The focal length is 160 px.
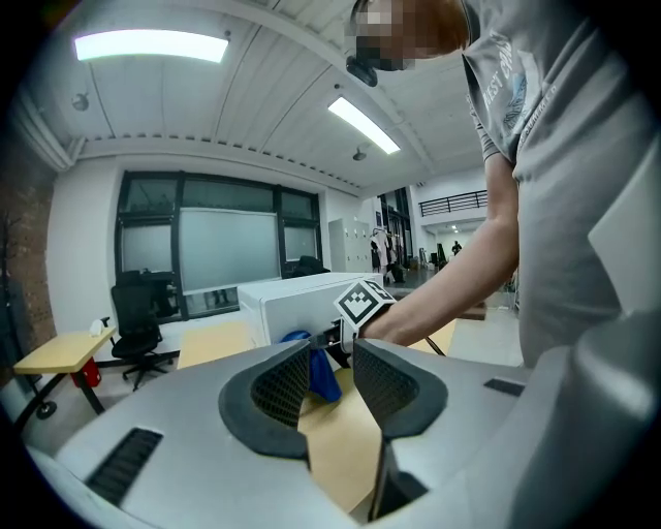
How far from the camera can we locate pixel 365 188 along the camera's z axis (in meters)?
3.923

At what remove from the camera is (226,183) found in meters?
2.236

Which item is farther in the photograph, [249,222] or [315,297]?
[249,222]

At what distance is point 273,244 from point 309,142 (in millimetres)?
1893

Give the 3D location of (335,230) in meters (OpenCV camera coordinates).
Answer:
(0.066, -0.670, 3.135)

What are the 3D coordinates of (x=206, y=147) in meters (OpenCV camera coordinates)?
(-1.841, -1.706, 1.579)

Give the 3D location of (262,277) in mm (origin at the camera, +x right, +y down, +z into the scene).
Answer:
(-1257, 252, 2688)

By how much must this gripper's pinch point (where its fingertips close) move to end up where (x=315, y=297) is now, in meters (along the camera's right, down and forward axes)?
(-0.047, 0.027, 0.257)

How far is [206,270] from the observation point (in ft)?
6.689

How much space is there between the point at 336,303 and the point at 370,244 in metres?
3.400

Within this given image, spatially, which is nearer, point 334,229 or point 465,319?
point 465,319

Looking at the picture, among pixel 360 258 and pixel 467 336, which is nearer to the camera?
pixel 467 336

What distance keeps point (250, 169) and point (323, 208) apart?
167.7 cm

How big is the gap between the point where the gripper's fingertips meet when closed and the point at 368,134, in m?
2.230

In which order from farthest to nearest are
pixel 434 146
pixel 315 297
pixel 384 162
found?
pixel 384 162
pixel 434 146
pixel 315 297

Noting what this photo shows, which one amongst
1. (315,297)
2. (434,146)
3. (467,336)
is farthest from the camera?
(434,146)

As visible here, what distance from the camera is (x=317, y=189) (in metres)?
3.281

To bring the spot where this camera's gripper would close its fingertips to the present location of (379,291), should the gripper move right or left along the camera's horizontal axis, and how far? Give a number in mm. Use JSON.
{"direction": "right", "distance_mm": 74}

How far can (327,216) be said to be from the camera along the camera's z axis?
3.304 meters

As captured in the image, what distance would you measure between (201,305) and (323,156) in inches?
129.16

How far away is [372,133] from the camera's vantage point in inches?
60.66

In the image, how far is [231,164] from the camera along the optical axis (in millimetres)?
1957

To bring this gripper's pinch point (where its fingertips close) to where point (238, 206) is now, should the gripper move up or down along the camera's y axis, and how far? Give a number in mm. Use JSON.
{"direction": "up", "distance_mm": 1067}

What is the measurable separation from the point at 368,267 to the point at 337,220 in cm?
123.6

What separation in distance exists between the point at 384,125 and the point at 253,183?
7.920ft

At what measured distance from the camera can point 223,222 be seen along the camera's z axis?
222.6 cm

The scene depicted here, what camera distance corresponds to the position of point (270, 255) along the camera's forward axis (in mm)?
2789
